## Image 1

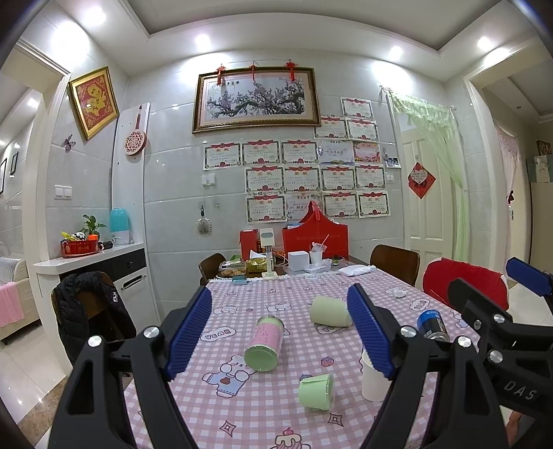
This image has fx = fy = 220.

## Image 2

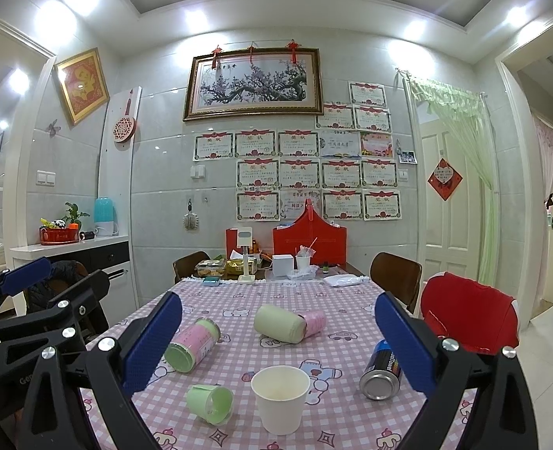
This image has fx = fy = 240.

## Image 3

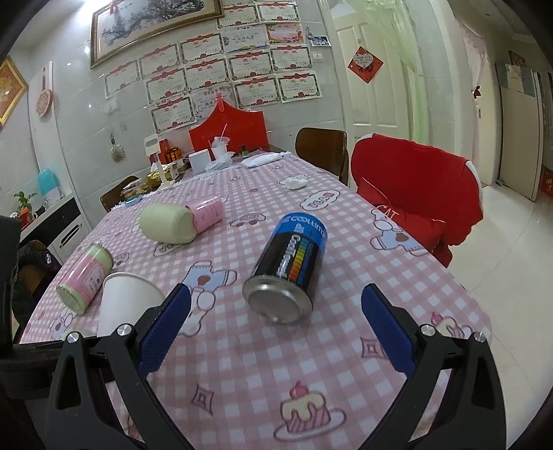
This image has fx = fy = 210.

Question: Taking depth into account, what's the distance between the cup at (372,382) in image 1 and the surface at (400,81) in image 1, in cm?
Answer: 232 centimetres

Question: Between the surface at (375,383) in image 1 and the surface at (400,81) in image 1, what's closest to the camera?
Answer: the surface at (375,383) in image 1

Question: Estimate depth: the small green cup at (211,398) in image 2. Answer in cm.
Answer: 25 centimetres

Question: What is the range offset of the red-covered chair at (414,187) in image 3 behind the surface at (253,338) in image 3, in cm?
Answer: 25 centimetres

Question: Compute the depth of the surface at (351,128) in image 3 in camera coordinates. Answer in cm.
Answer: 134 centimetres

